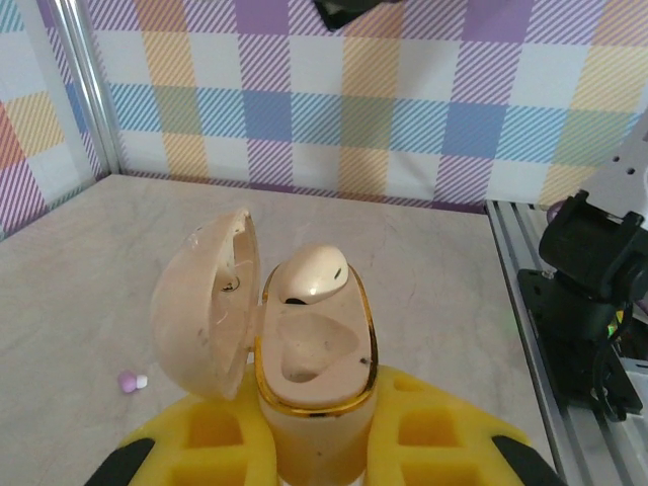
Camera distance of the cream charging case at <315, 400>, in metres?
0.063
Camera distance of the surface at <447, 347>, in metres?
0.414
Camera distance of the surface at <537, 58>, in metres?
0.576
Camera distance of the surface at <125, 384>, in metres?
0.358
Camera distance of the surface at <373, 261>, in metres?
0.543
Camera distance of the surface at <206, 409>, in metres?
0.070
